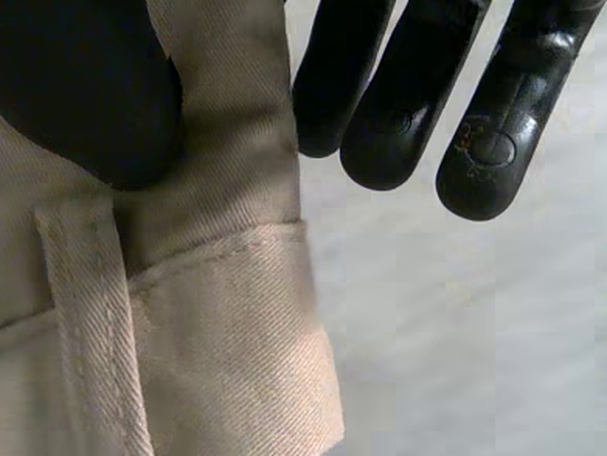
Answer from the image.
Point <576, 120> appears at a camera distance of 64 cm.
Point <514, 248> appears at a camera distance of 60 cm.
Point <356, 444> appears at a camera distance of 54 cm.
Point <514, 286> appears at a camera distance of 59 cm.
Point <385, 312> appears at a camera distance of 57 cm.
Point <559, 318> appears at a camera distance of 59 cm.
